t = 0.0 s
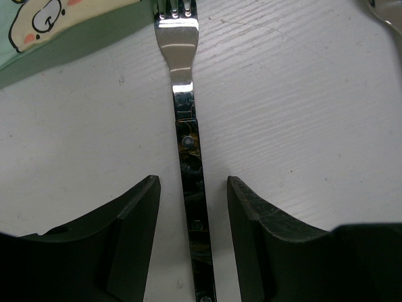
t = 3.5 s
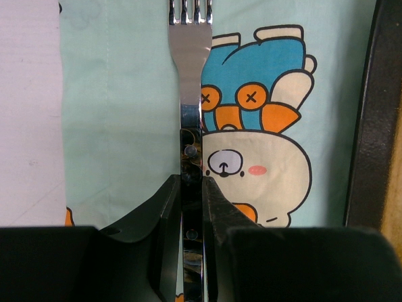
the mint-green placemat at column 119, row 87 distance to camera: 15.5 cm.
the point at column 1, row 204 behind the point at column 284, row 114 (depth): 3.4 cm.
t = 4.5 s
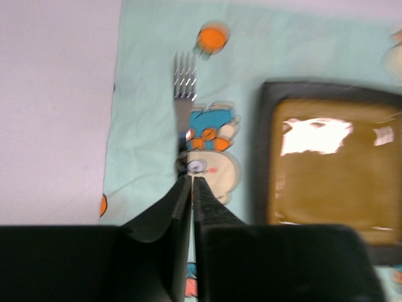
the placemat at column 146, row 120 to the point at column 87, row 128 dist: 6.8 cm.
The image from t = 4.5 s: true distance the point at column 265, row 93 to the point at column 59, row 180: 25.0 cm.
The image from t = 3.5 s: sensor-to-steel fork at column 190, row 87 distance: 14.3 cm.
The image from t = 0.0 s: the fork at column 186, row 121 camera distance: 14.7 cm.
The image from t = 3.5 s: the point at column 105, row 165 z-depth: 16.3 cm.
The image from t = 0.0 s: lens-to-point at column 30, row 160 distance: 15.1 cm.
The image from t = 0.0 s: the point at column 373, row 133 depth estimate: 15.1 cm.
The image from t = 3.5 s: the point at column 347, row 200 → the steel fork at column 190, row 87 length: 9.9 cm.
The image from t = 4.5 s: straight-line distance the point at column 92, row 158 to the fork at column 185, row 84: 13.6 cm.
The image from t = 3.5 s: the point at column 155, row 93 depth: 15.2 cm.
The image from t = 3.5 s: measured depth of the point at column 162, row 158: 15.8 cm.
